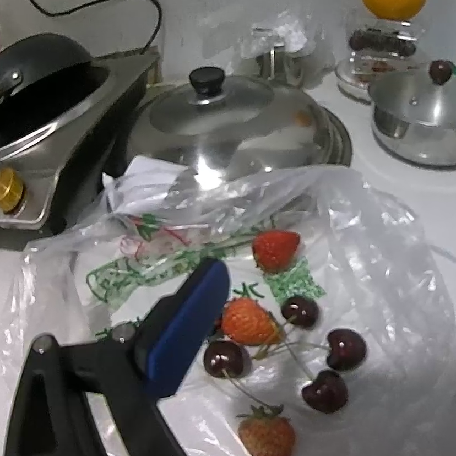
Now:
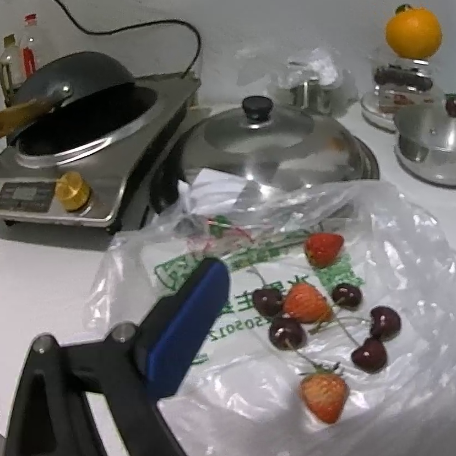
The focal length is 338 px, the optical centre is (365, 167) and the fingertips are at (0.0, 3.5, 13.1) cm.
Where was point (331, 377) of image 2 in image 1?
[272, 425]
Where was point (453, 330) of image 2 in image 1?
[432, 358]
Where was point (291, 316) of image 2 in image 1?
[230, 340]
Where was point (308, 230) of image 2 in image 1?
[257, 227]
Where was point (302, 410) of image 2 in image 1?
out of view
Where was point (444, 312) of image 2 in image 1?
[422, 337]
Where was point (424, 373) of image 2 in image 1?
[394, 413]
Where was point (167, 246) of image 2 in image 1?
[99, 250]
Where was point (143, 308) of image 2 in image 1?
[66, 325]
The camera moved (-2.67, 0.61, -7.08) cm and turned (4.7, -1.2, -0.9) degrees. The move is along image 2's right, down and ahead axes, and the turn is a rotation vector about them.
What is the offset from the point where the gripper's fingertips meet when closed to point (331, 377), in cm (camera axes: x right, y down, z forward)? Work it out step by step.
In image 1: (272, 425)
Lens distortion: too large to triangulate
Depth by eye ~ 20.1 cm
Right of the camera ~ -2.3 cm
Down from the camera ~ 14.6 cm
Offset = (right, down, depth) - fingertips = (-2.3, 14.6, 20.1) - (0.0, 3.5, 13.1) = (-2.3, 11.1, 7.0) cm
Would the fingertips close on that exact spot? no
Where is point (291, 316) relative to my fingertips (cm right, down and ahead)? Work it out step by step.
In image 1: (230, 340)
Lens distortion: too large to triangulate
Depth by eye ~ 25.3 cm
Right of the camera ~ -6.1 cm
Down from the camera ~ 12.3 cm
Offset = (right, down, depth) - fingertips = (-6.1, 12.3, 25.3) - (0.0, 3.5, 13.1) = (-6.1, 8.8, 12.2) cm
Would the fingertips close on that exact spot? no
